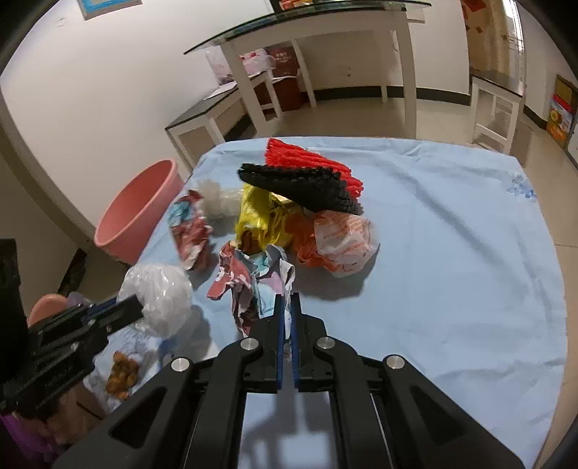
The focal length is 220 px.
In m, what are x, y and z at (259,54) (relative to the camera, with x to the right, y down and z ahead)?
(-0.210, -1.423, 1.200)

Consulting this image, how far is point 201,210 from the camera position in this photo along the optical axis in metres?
0.213

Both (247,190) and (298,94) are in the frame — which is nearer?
(247,190)

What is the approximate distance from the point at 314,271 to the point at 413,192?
0.434 feet

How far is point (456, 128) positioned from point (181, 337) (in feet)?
5.679

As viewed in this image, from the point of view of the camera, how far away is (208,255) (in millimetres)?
233

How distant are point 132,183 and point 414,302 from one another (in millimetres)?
557

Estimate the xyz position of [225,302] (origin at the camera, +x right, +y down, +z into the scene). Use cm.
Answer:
(-5.6, 5.2, 19.2)

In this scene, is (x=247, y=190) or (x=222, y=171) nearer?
(x=247, y=190)

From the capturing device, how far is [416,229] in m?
0.176

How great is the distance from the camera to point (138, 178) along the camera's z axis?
410mm

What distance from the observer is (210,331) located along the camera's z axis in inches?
7.01

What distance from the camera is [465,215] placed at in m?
0.162

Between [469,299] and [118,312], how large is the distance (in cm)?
25.5

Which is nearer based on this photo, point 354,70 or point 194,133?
point 194,133

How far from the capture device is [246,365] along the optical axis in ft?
0.224

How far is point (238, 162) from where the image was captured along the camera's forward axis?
323 millimetres

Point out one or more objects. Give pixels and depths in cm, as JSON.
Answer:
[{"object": "blue cloth", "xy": [451, 253], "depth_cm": 15.1}]
